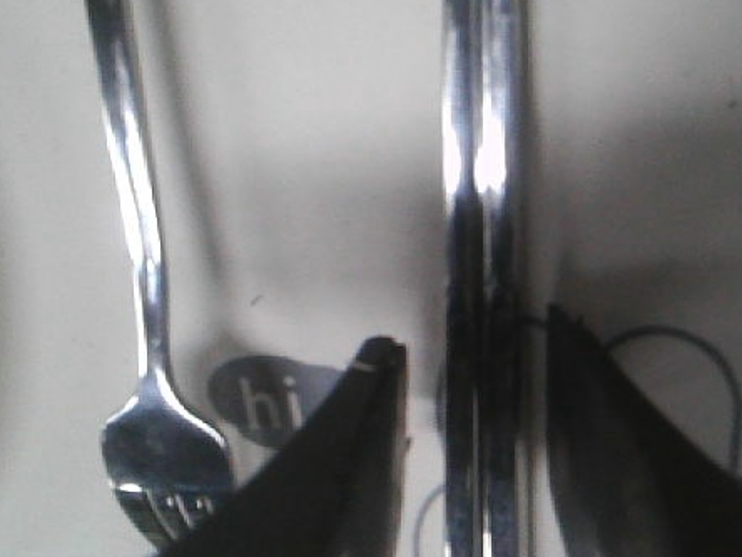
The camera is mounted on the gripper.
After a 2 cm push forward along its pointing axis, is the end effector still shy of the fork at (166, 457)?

No

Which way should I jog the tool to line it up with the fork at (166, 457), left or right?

Left

